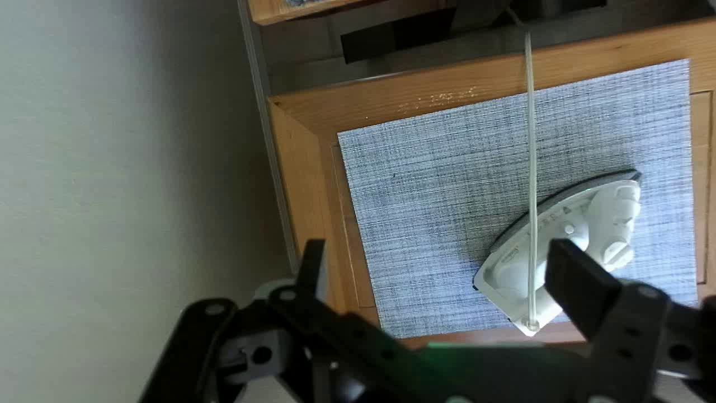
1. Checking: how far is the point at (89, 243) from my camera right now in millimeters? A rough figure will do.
510 mm.
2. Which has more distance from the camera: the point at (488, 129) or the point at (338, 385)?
The point at (488, 129).
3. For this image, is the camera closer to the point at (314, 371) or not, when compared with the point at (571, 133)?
Yes.
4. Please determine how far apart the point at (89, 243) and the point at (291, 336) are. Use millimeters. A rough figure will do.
514 mm.
